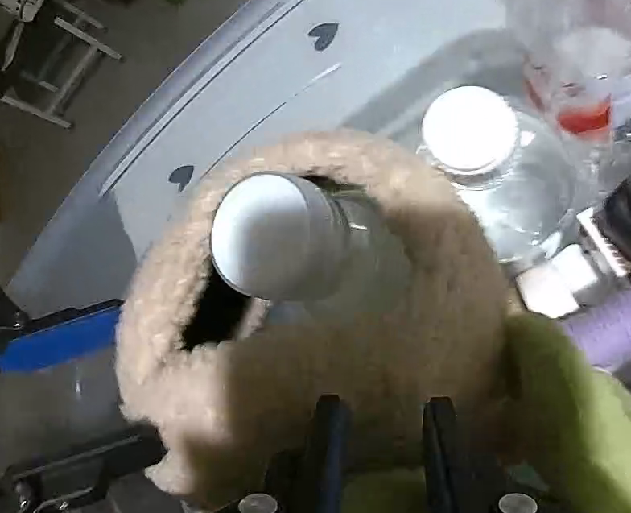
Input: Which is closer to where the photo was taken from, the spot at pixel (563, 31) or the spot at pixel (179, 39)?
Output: the spot at pixel (563, 31)
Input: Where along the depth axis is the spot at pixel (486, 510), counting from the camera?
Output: 2.8in
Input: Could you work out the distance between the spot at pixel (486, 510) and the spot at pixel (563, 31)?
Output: 6.6in
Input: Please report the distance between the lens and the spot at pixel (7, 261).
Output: 77.2in
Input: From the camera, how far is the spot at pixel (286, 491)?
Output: 3.1in
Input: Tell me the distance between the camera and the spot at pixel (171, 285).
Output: 6.3in
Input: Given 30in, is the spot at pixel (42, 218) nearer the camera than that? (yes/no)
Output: no
